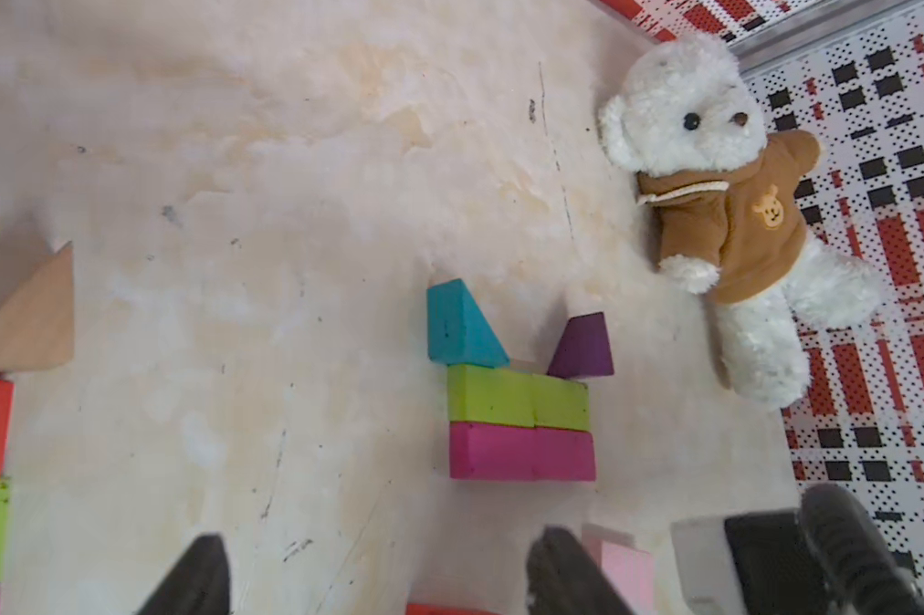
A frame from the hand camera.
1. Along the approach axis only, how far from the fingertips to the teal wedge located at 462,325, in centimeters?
21.8 cm more.
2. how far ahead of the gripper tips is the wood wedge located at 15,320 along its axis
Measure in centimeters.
That'd be 10.7 cm.
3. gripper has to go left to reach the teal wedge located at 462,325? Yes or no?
No.
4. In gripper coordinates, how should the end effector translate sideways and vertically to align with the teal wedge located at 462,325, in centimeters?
It's 4.7 cm right and 11.7 cm down.
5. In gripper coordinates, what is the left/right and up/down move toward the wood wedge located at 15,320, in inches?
It's 4.8 in left and 1.3 in down in the gripper's frame.
